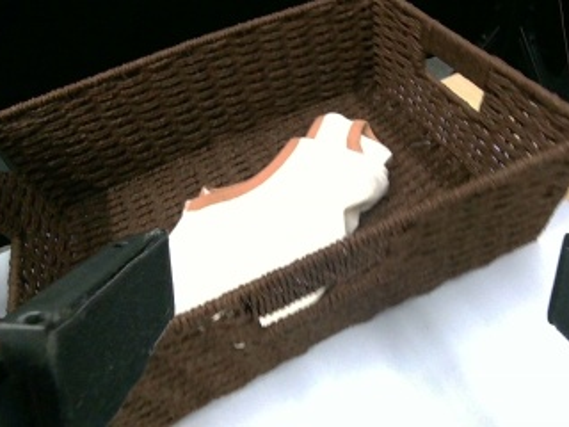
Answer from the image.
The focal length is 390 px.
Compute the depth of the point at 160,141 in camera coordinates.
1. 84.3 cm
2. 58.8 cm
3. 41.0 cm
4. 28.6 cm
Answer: 3. 41.0 cm
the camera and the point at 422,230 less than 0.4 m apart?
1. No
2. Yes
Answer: 2. Yes
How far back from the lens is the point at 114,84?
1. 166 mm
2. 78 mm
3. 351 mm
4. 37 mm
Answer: 3. 351 mm
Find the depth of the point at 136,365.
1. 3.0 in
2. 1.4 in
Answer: 1. 3.0 in
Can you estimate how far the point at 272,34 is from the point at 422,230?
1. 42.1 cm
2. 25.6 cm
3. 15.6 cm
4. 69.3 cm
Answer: 2. 25.6 cm
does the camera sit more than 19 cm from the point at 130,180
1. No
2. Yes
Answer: 2. Yes
